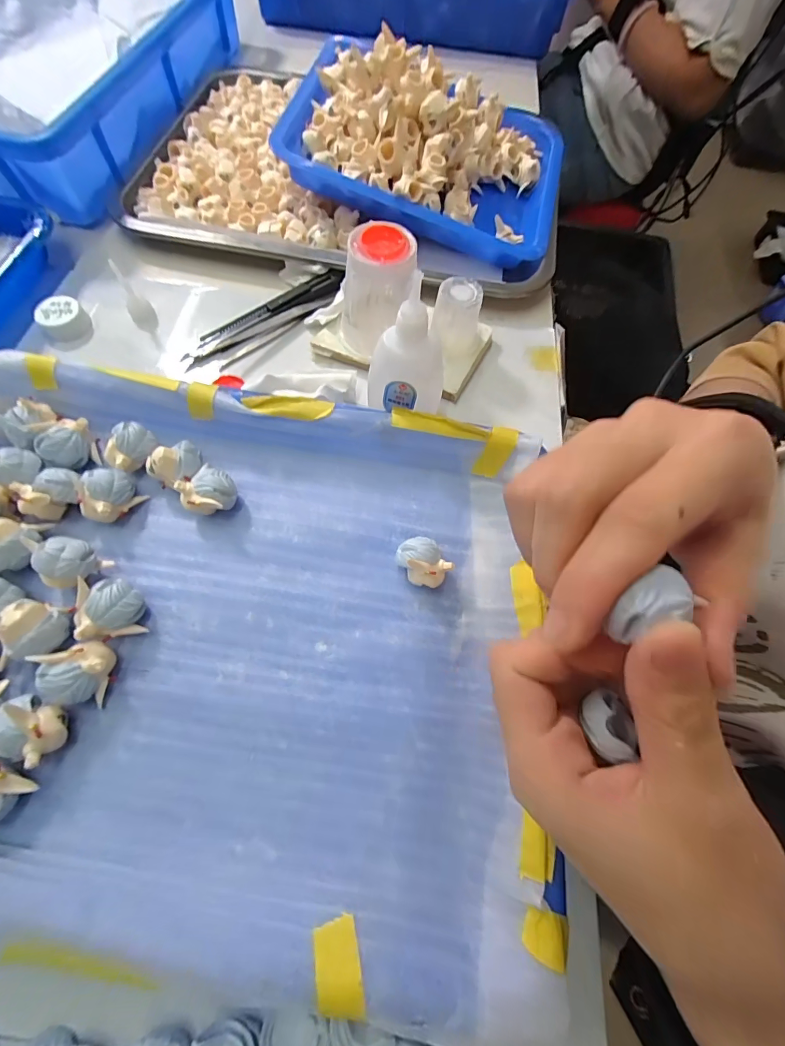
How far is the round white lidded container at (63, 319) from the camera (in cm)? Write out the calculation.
Opposite edges: (34, 320), (91, 320)
Real span ≈ 4.0 cm
Span in the image = 91 - 34 = 57 px
Focal length ≈ 400 px
Depth = focal length · real span / span in the image = 400 · 4.0 / 57 = 28.1 cm
